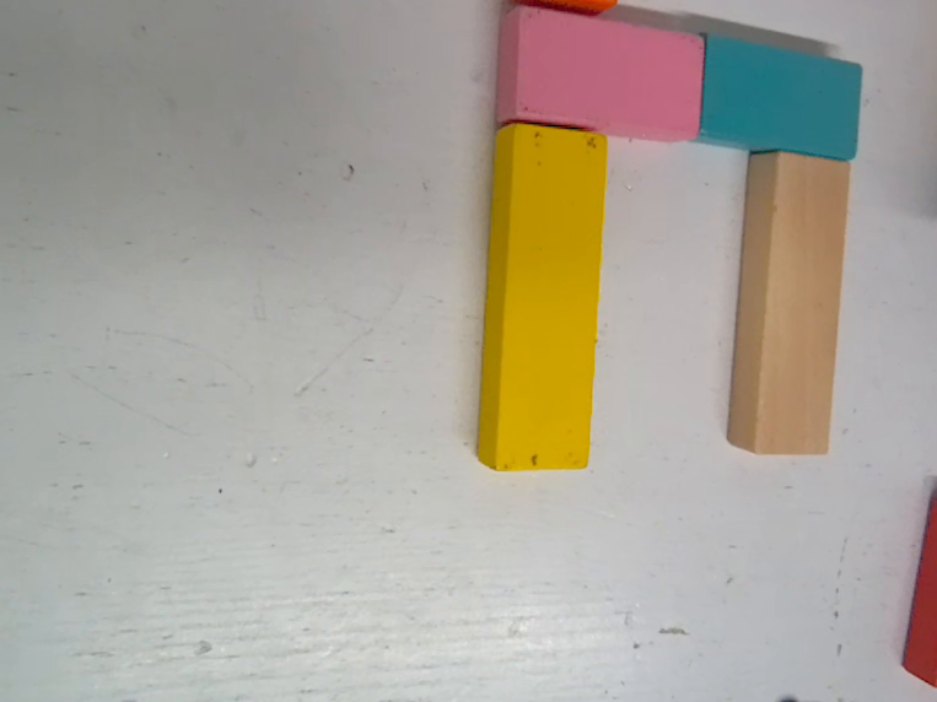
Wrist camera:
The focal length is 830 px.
Side to side, the width of the yellow block located at (550, 163) is about 1.2 inches.
The distance from the camera to the yellow block located at (550, 163) is 8.9 inches.
The 3D distance between the teal block located at (780, 102) and the pink block located at (608, 76) comes to 2.3 inches.
